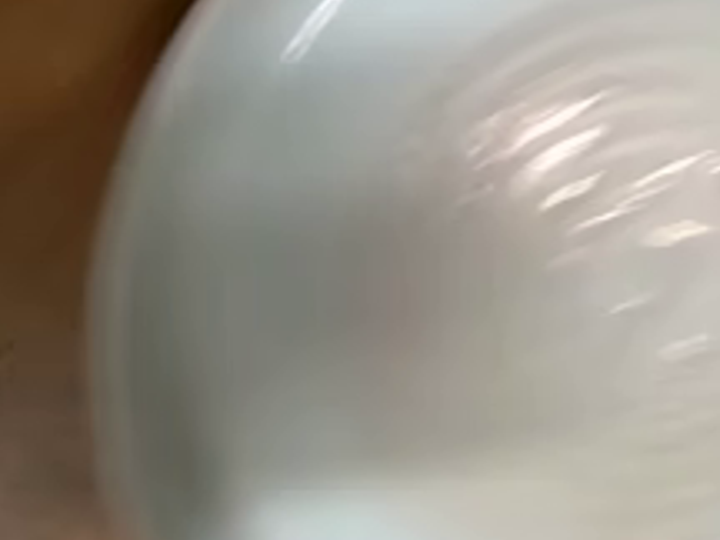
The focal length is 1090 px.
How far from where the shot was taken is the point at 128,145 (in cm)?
16.3

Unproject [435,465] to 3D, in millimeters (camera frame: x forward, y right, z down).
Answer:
(175, 13, 31)

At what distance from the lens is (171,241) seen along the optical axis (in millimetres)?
167

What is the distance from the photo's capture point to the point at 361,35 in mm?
155

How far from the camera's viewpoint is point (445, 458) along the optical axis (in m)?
0.175

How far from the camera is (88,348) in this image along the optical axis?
17.0 cm

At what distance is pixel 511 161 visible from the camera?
0.534 ft

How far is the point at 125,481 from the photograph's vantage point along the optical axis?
17.7 cm

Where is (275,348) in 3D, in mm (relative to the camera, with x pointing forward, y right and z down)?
(170, -12, 12)

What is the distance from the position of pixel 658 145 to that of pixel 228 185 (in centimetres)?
6.6

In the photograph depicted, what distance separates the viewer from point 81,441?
17.4 centimetres

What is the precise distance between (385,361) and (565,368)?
2.9 centimetres

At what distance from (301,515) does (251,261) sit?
0.041m

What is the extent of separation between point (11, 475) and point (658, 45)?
11.9cm

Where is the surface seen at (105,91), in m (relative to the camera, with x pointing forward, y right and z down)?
(0.160, -0.036, -0.026)

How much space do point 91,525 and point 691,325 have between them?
0.333 feet

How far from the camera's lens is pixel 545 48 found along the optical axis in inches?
6.23
